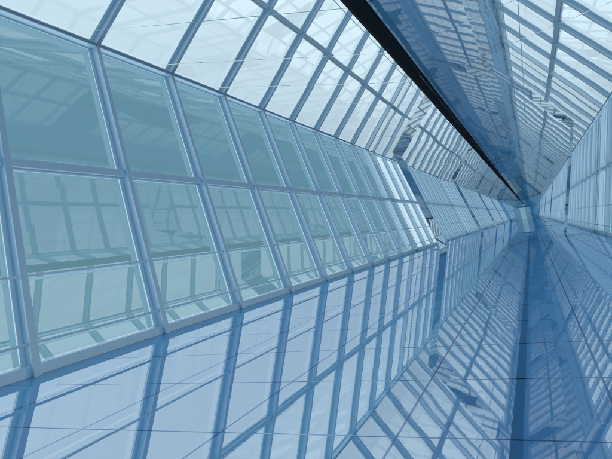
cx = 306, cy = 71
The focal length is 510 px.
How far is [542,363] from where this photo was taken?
11.2 feet

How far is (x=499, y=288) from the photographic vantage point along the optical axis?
7.16 meters

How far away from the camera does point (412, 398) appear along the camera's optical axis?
3010 millimetres

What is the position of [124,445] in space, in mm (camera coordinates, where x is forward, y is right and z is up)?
(2796, -1006, -2065)

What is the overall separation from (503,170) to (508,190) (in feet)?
89.1

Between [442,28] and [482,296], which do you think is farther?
[442,28]

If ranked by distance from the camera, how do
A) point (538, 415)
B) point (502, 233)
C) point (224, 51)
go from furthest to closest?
point (502, 233)
point (224, 51)
point (538, 415)

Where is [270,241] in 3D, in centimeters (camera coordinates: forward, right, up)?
(1071, -75, -358)

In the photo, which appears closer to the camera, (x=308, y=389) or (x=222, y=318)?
(x=308, y=389)

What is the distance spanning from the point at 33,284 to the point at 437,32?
51.5 m

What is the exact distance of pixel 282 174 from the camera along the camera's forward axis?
13123 mm

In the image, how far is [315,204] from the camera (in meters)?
32.7

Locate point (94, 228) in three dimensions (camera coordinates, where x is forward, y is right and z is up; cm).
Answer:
(4590, -1916, -1417)

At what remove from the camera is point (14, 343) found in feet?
149

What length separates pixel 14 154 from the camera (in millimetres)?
50813

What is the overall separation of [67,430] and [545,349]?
3319 mm

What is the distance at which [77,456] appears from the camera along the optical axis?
2.72 m

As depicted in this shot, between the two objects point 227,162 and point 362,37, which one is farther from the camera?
point 227,162

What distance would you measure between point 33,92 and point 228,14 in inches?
2095

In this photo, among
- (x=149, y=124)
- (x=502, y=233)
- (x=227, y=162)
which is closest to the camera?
(x=502, y=233)

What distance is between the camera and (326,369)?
3896mm

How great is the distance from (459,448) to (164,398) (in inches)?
89.8

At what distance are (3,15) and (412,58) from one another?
20.2 feet
